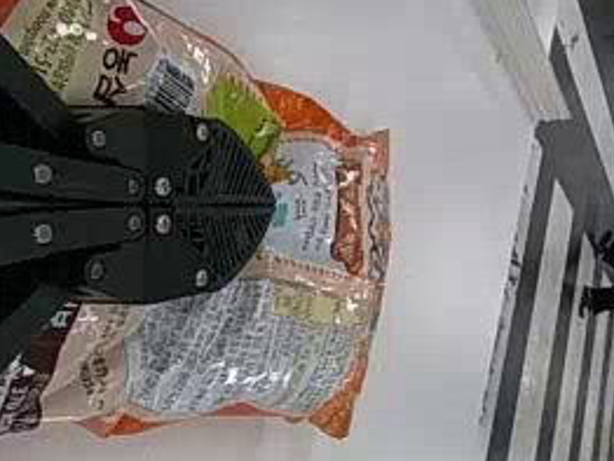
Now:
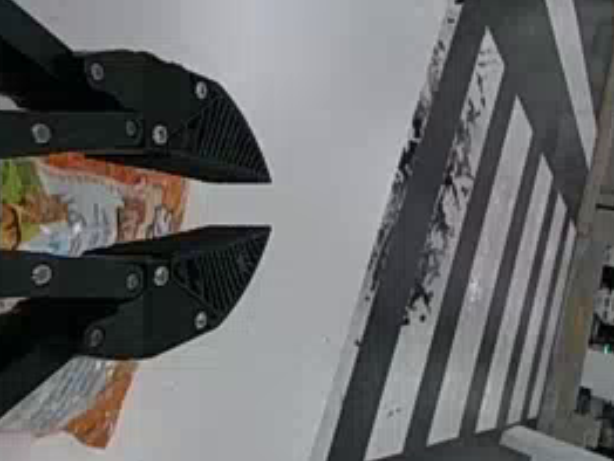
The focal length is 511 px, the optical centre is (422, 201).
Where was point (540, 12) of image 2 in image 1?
[570, 95]
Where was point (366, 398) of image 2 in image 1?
out of view
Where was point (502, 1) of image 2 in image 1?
hidden
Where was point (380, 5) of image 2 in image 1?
[483, 152]
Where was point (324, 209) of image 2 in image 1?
[439, 385]
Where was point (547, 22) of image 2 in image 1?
[578, 104]
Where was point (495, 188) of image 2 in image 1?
[542, 272]
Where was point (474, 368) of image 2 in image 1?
out of view
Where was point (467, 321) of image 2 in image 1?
[523, 419]
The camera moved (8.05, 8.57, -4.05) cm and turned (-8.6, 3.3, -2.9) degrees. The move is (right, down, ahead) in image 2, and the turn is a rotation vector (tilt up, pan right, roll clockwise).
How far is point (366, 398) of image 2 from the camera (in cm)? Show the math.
Same point in image 1: out of view, so can't triangulate
Estimated depth ~ 218.1 cm
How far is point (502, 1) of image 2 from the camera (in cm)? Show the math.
Same point in image 1: hidden, so can't triangulate
Estimated depth ~ 288.9 cm
